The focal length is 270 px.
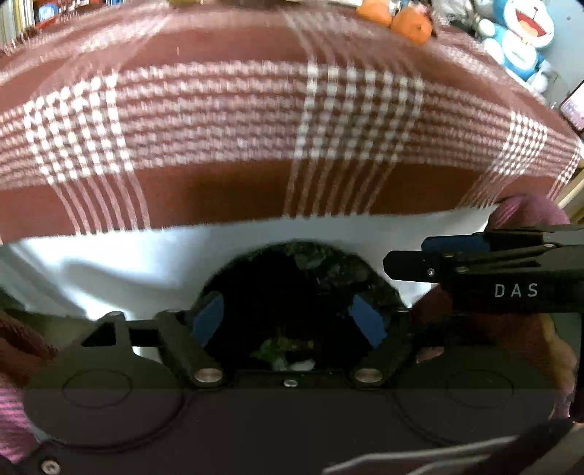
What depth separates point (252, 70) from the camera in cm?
14.2

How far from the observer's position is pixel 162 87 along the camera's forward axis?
13.6cm

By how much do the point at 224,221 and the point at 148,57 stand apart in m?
0.157

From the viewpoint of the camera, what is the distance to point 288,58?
14.6cm

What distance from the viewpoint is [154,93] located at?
0.448 ft

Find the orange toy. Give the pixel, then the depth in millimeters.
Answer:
[410,22], 218 millimeters

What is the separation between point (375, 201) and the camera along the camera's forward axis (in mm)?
254

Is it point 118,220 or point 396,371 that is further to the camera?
point 118,220

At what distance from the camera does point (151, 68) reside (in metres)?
0.130

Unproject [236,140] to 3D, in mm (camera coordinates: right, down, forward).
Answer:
(-37, -61, 178)

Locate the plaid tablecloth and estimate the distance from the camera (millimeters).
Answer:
(226, 106), 155 millimeters

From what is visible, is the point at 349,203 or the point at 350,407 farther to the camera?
the point at 349,203

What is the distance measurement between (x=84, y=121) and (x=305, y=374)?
191 millimetres

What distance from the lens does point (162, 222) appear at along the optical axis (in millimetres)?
229

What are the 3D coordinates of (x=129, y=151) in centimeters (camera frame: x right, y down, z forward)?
(-11.3, -5.5, 16.2)

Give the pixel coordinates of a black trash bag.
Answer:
[328, 270]

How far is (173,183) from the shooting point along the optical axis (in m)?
0.196

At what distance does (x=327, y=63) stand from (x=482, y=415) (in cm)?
18.5

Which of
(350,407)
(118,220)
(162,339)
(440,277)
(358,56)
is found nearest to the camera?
(350,407)

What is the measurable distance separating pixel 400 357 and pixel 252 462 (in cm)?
5.0
